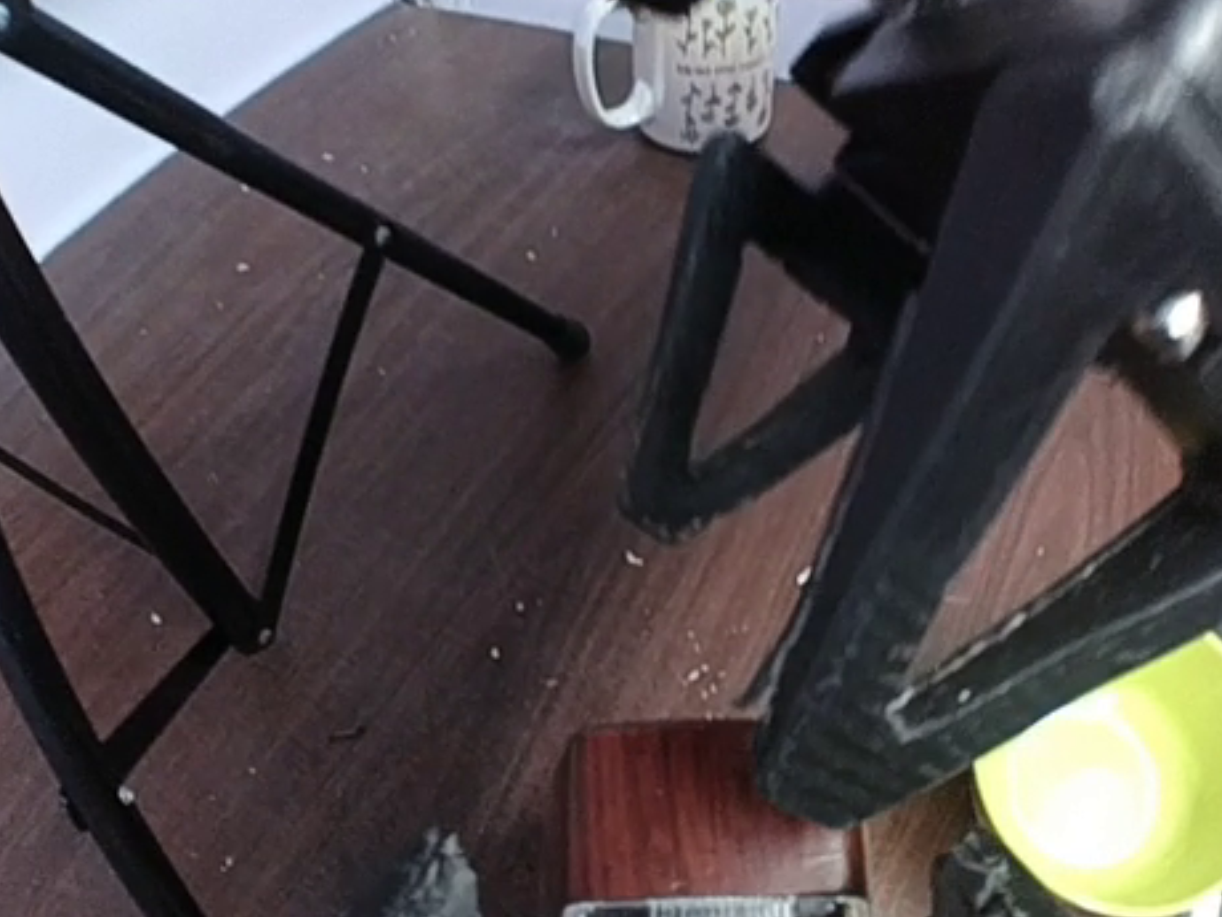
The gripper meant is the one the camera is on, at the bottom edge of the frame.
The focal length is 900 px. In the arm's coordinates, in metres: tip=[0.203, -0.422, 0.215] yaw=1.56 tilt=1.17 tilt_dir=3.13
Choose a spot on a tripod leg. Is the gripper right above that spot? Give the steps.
Tripod leg: pixel (83, 764)
Spot straight below the gripper: (702, 886)
Offset right in the picture ≈ -0.127 m
Offset up in the picture ≈ 0.021 m
Picture right, in the arm's axes = (cos(yaw), sin(yaw)) = (cos(1.56), sin(1.56)) = (0.011, 1.000)
Picture up, in the arm's axes = (-sin(yaw), cos(yaw)) = (-1.000, 0.011)
Move = offset right × picture right + offset up × picture up = -0.127 × (0.011, 1.000) + 0.021 × (-1.000, 0.011) = (-0.022, -0.127) m
Target = tip + move = (0.203, -0.422) + (-0.022, -0.127) = (0.181, -0.549) m
Length of the move = √((-0.022)² + (-0.127)²) = 0.129 m
Lined up (within 0.02 m)? 0.129 ≥ 0.02, so no
